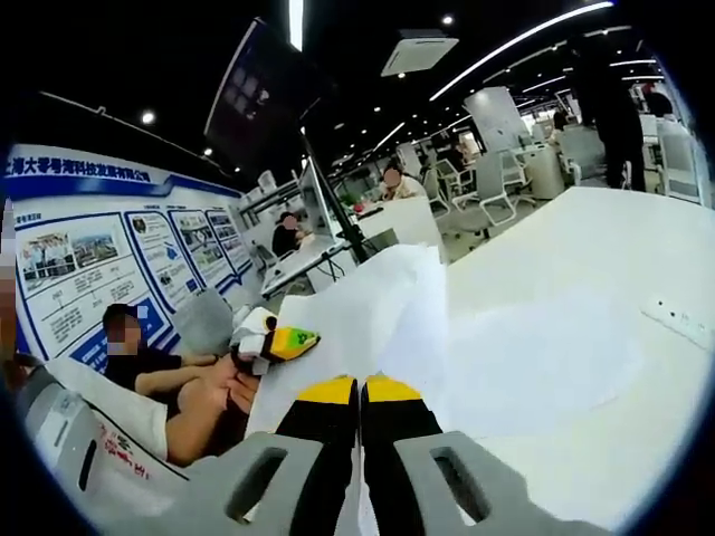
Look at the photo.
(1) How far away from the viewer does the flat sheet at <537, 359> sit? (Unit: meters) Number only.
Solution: 0.21
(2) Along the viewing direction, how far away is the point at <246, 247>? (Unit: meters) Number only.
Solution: 4.02
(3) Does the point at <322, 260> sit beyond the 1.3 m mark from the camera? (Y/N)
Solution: N
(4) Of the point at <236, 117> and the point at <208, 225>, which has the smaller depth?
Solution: point at <236, 117>
